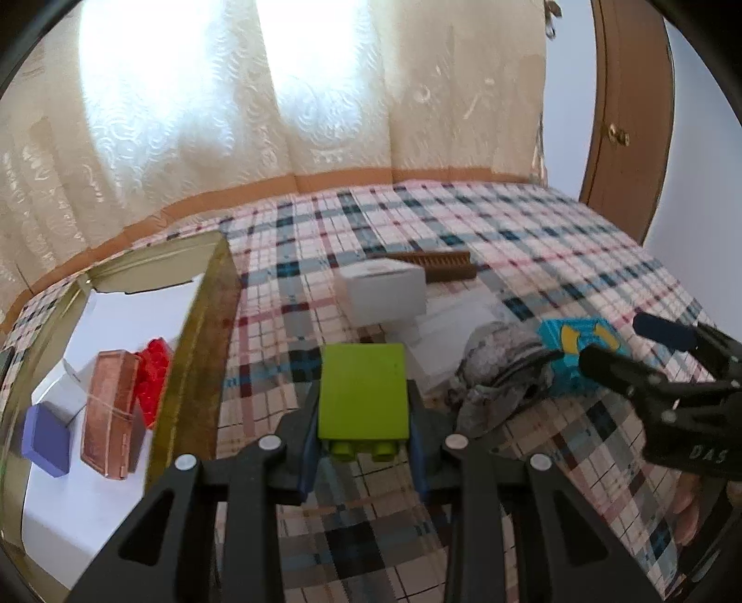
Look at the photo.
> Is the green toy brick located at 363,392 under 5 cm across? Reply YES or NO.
YES
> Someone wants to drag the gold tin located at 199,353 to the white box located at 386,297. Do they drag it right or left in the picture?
Right
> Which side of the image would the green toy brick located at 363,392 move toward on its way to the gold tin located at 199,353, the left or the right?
Left
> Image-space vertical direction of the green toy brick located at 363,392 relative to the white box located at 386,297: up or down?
Down
